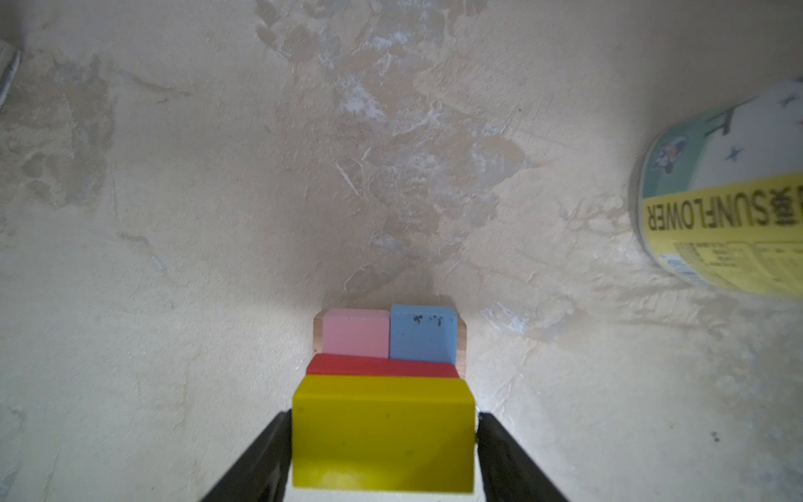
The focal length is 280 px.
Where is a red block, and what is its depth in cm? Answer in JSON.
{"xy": [382, 366], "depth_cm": 11.4}
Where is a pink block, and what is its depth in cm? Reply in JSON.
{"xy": [356, 333], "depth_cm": 12.2}
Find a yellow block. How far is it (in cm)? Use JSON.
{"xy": [382, 438], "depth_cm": 9.1}
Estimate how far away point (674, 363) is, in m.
0.145
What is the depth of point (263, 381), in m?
0.155
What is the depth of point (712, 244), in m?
0.113
